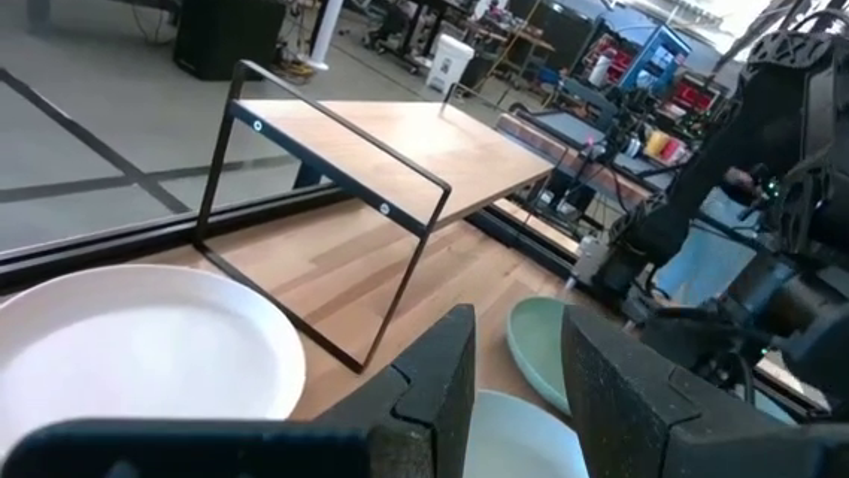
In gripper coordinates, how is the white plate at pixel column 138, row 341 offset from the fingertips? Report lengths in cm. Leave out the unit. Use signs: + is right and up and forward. (-26, -13, 20)
